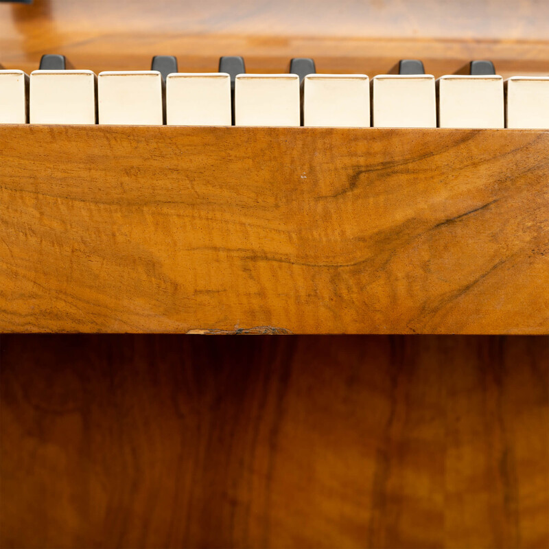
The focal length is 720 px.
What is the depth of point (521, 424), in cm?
34.9
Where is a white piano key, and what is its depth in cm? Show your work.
Position in the image: (471, 101)
Edge pixels: (438, 99), (503, 103)
Size in the image = sqrt((503 - 438)^2 + (103 - 99)^2) = 65 px
Real size: about 2.2 cm
Distance from the camera = focal length * real size / size in the image = 720 * 2.2 / 65 = 24.4 cm
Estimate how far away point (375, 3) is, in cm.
35.7
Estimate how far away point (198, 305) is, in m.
0.242
